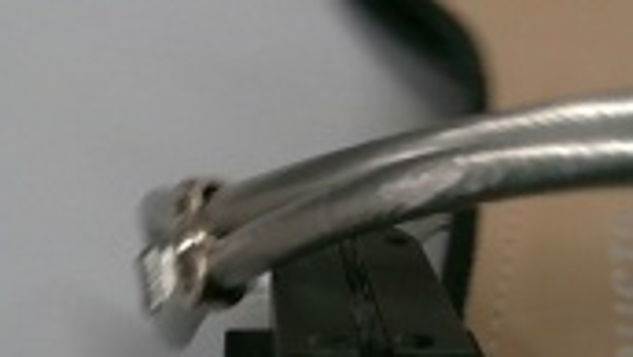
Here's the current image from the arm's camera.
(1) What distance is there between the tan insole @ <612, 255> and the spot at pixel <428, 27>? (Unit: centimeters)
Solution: 8.1
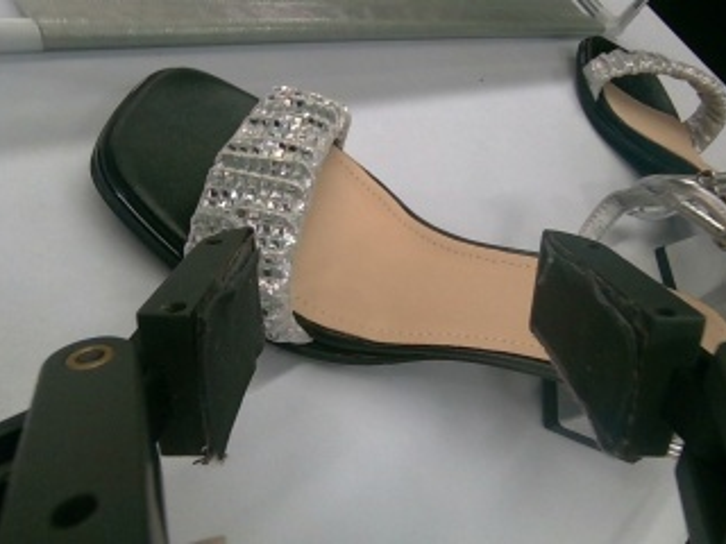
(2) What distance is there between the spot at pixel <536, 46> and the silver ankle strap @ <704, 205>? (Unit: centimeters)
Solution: 23.9
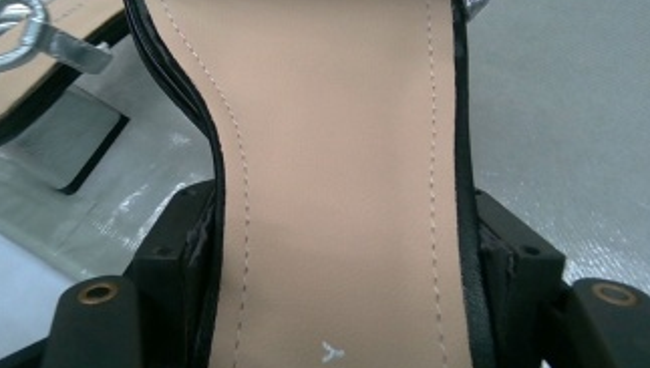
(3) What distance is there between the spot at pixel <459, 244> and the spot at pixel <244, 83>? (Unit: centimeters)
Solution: 4.6
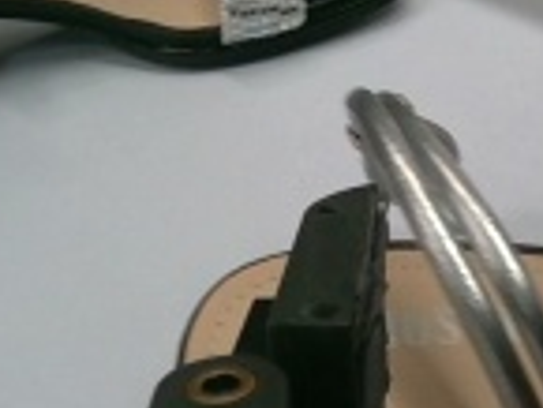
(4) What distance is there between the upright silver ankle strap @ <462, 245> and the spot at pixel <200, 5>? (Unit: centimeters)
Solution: 24.3
